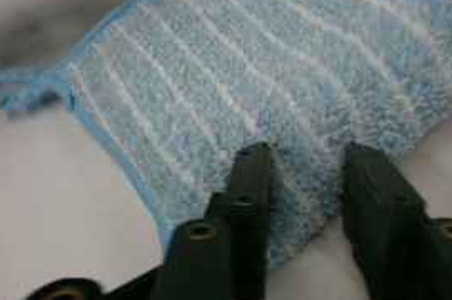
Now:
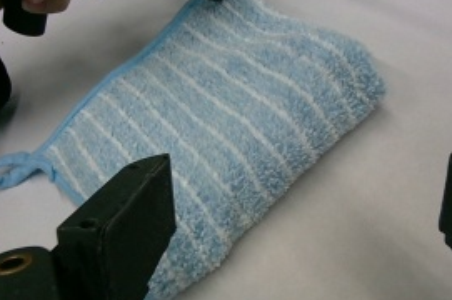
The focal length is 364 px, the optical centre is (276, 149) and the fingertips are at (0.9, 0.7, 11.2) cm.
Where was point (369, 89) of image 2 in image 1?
out of view
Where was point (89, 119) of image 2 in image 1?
[122, 34]
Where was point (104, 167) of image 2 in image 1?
[139, 99]
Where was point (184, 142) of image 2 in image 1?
[255, 69]
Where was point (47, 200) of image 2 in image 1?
[64, 133]
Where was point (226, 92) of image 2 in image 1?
out of view
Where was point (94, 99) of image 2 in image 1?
[131, 9]
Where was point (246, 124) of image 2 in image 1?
[354, 42]
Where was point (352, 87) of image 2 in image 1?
out of view
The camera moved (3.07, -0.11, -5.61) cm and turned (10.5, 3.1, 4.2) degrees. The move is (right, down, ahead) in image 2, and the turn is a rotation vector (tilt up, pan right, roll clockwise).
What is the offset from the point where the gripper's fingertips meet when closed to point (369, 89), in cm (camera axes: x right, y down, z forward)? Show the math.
In image 1: out of view, so can't triangulate
Depth ≈ 17.4 cm
Right of the camera = (x − centre x) × depth / focal length = (369 − 276) × 17.4 / 364 = 4.4 cm
Down from the camera = (y − centre y) × depth / focal length = (89 − 149) × 17.4 / 364 = -2.9 cm
Offset = (right, down, depth) − fingertips = (4.4, -2.9, 17.4) − (0.9, 0.7, 11.2) = (3.5, -3.6, 6.2) cm
Between the fingers? no
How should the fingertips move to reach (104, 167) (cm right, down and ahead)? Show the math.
In image 1: (139, 99)
Lens distortion: small, but the point shifts too little to triangulate reliably
Depth ≈ 19.0 cm
Right of the camera = (x − centre x) × depth / focal length = (104 − 276) × 19.0 / 364 = -9.0 cm
Down from the camera = (y − centre y) × depth / focal length = (167 − 149) × 19.0 / 364 = 0.9 cm
Offset = (right, down, depth) − fingertips = (-9.0, 0.9, 19.0) − (0.9, 0.7, 11.2) = (-9.9, 0.2, 7.8) cm
Between the fingers? no
